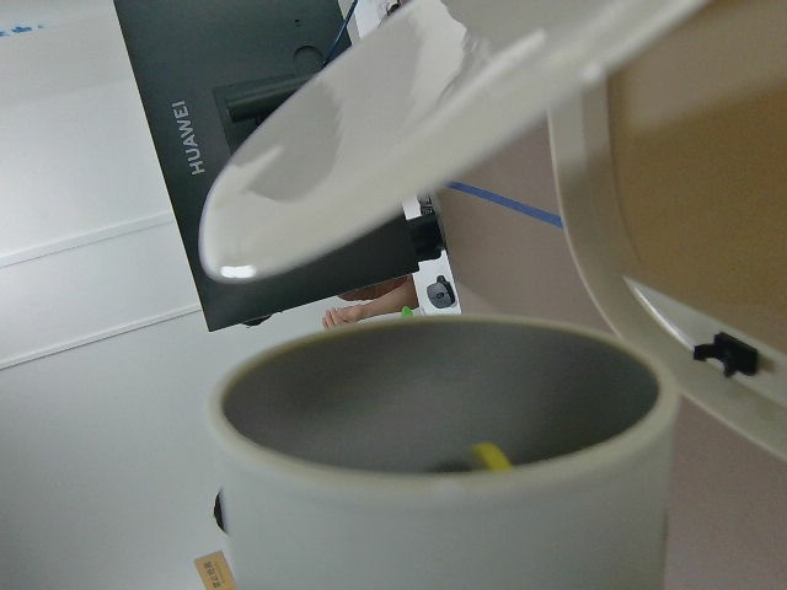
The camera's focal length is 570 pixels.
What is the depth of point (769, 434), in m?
0.131
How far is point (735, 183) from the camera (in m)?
0.163
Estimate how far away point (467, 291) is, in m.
0.771
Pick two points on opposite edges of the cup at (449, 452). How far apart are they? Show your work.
Real size ≈ 7.3 cm
Edges: (218, 452), (669, 452)
Size in pixels = 669 − 218 = 451 px
